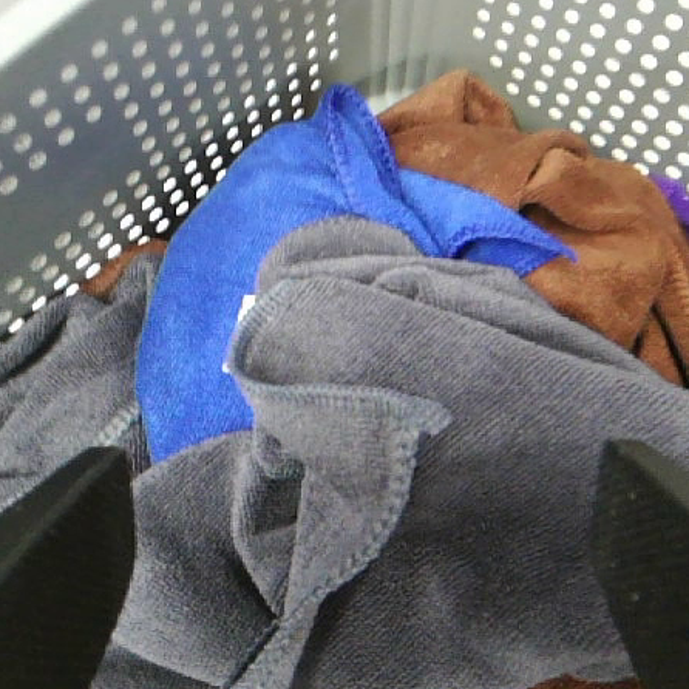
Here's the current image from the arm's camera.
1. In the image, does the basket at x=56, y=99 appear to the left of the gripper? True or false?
True
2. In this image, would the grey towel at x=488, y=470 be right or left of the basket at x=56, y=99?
right
